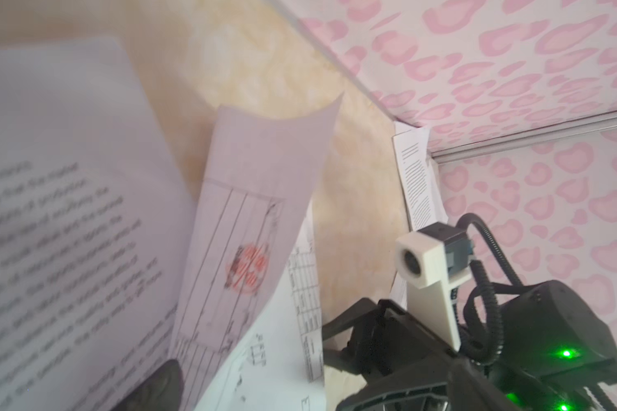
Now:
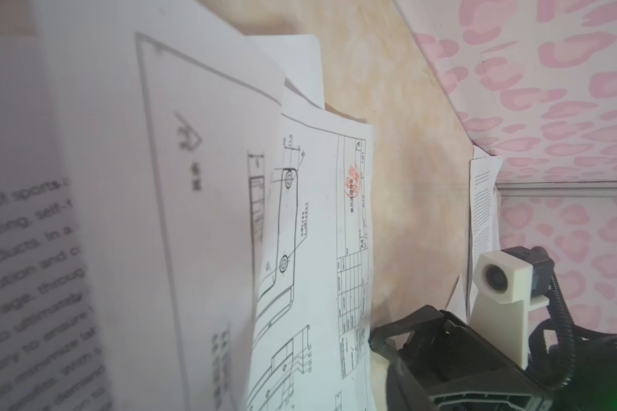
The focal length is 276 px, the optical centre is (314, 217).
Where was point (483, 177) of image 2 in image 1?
[411, 150]
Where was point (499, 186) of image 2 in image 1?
[434, 154]
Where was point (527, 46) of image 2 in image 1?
[411, 15]
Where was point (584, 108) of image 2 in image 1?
[483, 68]
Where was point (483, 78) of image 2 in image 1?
[382, 54]
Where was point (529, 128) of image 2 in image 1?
[441, 95]
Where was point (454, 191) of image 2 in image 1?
[379, 171]
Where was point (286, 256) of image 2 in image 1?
moved
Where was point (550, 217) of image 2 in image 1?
[484, 174]
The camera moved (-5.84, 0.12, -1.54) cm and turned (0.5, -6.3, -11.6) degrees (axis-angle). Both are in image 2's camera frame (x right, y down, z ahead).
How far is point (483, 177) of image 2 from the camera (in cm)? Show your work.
Match in image 1: (411, 150)
Lens distortion: small
Without the rotation = (411, 150) rotated by (-0.5, 6.3, 11.6) degrees = (458, 174)
Shift in x = 458 - 483 = -25 px
Pixels from centre = 458 - 314 = 144 px
Depth = (focal length × move right - pixels from centre × move ahead) / shift = (276 × (-5.84) - 144 × (-1.54)) / (-25) = (-1611.84 - (-221.76)) / (-25) = -1390.08 / (-25) = 55.6 cm
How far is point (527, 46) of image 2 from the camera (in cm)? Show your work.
Match in image 1: (411, 15)
Lens distortion: small, but non-square pixels can throw off triangulation
Depth ≈ 31.4 cm
